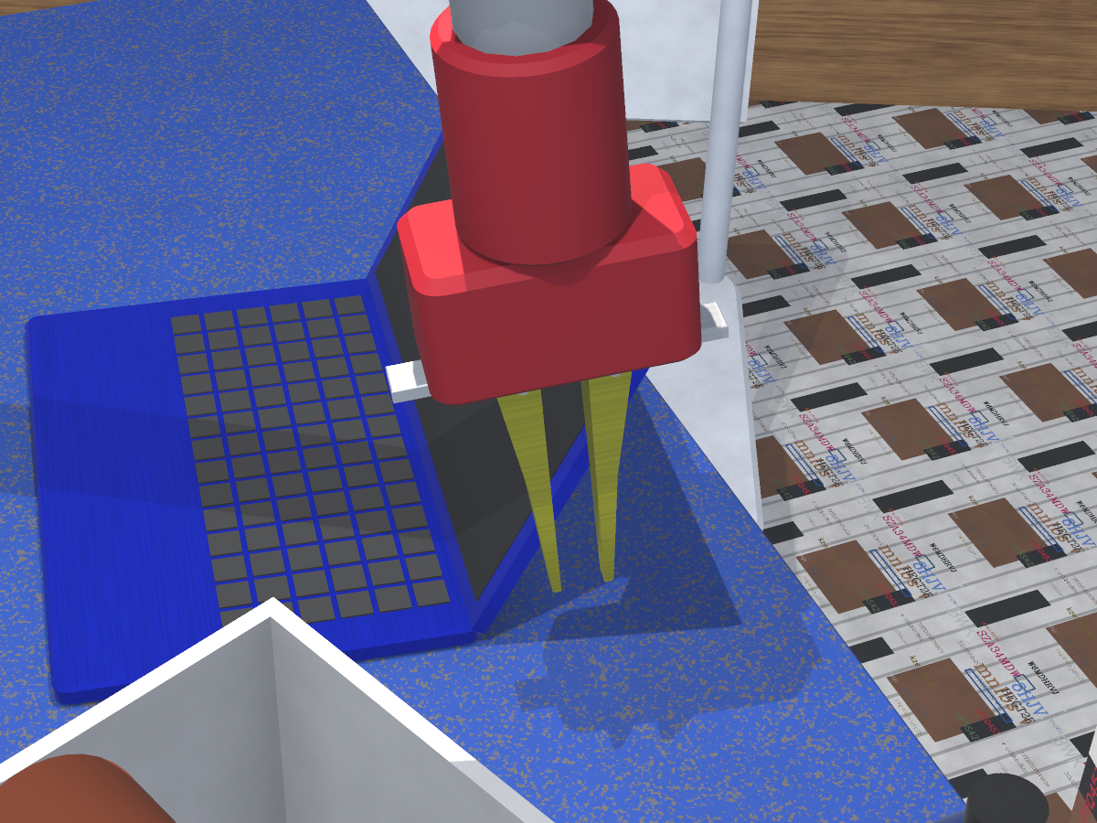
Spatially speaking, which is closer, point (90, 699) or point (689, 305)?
point (689, 305)

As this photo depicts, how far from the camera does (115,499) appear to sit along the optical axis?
1.057 m

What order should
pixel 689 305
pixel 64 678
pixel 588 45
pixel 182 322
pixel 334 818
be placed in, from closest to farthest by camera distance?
pixel 588 45
pixel 689 305
pixel 334 818
pixel 64 678
pixel 182 322

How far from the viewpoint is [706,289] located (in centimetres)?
200.2

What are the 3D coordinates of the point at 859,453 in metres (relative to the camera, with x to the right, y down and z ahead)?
(0.386, 0.052, 2.533)

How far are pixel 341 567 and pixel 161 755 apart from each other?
0.877ft

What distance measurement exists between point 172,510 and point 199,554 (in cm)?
3.7

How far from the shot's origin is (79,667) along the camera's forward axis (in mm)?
964

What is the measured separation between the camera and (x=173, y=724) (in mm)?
759

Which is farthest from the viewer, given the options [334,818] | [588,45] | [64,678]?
[64,678]

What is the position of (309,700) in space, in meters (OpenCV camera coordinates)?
(-0.091, 0.110, 0.778)

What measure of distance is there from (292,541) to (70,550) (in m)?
0.111

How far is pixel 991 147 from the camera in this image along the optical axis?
10.198 feet

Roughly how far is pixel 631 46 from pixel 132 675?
104.5 cm

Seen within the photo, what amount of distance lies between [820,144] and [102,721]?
249.6cm

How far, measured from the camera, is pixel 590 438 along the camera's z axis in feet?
2.559

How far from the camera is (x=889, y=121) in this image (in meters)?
3.161

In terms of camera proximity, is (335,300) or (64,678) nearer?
(64,678)

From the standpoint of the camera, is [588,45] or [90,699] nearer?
[588,45]

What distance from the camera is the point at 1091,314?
277.8 centimetres

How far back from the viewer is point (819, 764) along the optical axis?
946 mm

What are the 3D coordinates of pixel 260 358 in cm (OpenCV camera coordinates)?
(-16.3, -3.0, 115.2)

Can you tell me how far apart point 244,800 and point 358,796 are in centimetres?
5.9
